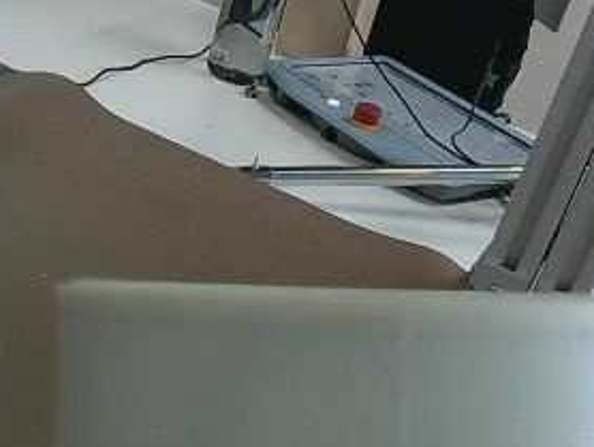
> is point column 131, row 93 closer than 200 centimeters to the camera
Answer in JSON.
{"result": true}
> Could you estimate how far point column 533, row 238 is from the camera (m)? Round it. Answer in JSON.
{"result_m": 0.56}
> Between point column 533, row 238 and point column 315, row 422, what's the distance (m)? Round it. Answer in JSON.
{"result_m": 0.48}
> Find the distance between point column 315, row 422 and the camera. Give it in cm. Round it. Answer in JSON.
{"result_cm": 10}
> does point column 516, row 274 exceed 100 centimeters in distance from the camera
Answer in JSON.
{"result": false}
